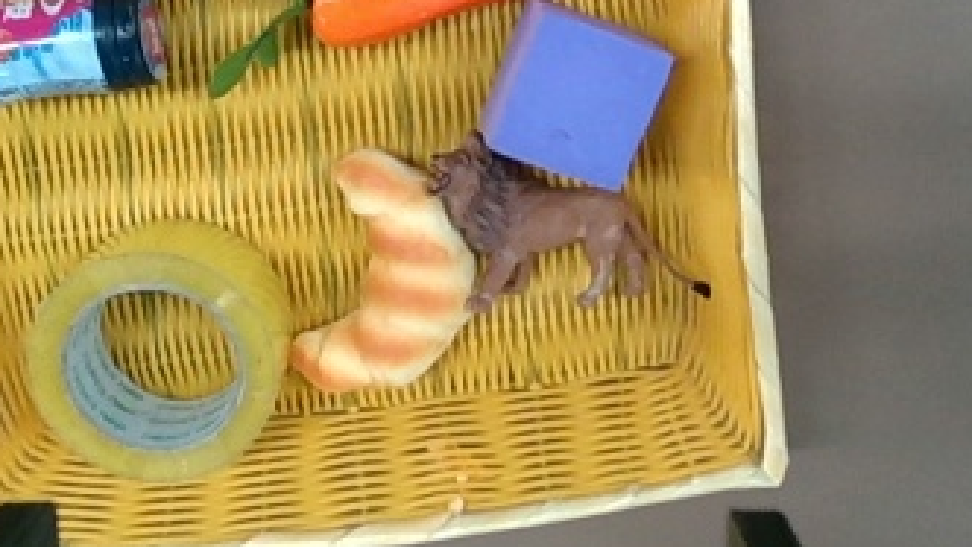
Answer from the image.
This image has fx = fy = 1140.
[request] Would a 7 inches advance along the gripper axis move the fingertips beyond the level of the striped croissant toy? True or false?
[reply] False
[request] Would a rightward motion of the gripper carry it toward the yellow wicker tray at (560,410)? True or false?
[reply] True
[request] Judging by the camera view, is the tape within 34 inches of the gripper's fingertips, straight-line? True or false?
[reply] True
